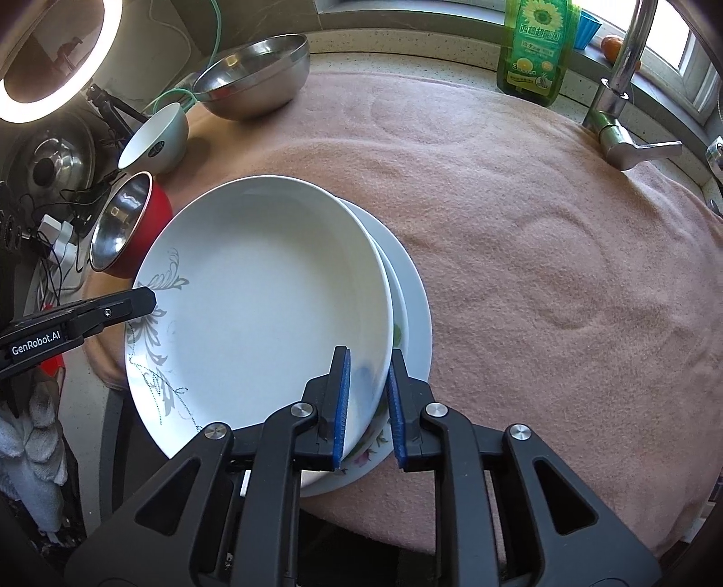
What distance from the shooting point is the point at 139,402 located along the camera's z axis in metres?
0.12

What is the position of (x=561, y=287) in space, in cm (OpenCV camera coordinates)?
(13.9, 0.1, 16.0)

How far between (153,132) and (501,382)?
467mm

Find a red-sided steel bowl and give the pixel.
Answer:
(131, 225)

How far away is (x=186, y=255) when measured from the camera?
0.546 ft

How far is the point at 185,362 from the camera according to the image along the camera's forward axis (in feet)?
0.50

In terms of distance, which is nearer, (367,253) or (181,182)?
(367,253)

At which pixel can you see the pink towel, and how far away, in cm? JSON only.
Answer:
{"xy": [542, 252], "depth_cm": 16.9}

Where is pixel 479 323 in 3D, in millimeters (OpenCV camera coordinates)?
(73, 24, 164)

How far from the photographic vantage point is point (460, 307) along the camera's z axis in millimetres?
169

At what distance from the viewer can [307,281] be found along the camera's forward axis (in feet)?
0.51

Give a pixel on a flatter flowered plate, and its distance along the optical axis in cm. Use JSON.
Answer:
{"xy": [416, 316], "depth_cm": 14.3}

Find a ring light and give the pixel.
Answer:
(59, 54)

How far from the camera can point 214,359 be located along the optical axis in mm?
154

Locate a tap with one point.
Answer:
[619, 104]

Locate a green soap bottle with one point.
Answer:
(535,49)

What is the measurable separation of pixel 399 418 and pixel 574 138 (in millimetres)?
308

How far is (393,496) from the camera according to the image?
0.452 feet

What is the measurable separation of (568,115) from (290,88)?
367 mm

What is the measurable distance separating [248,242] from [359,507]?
18.9cm

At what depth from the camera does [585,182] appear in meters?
0.18

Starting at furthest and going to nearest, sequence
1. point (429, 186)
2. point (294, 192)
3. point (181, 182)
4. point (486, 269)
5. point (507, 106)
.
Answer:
point (181, 182) > point (507, 106) > point (429, 186) > point (486, 269) > point (294, 192)

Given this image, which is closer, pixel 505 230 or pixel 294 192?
pixel 294 192
